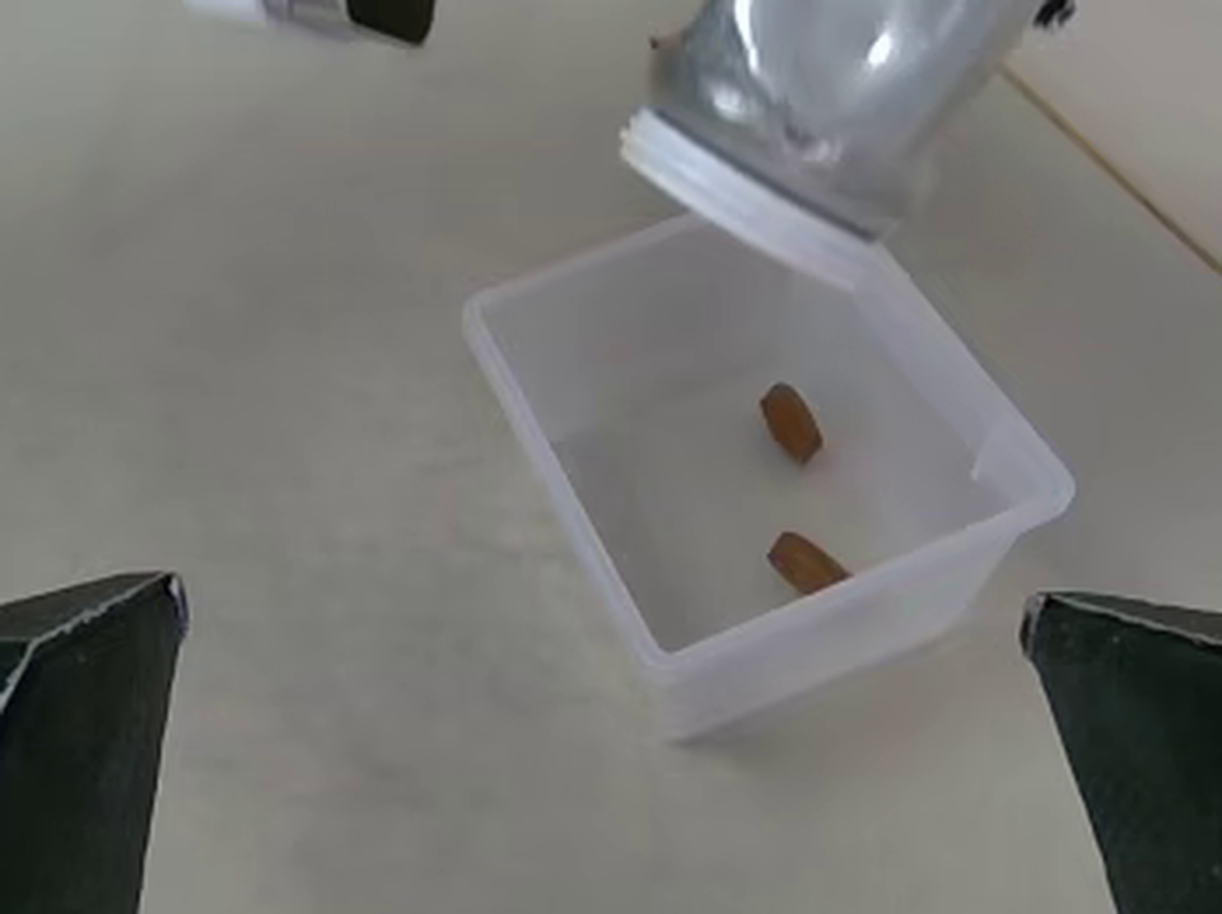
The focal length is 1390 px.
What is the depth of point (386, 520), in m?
0.293
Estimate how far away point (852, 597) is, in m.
0.228
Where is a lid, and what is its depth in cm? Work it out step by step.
Position in the image: (663, 148)
Endpoints: (624, 131), (861, 275)
Size in pixels = √((861 - 624)² + (275 - 131)²) = 277 px
Actual size ≈ 3.9 cm
Distance from the camera = focal length · actual size / size in pixels = 1390 · 3.9 / 277 = 19.6 cm
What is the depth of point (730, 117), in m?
0.181
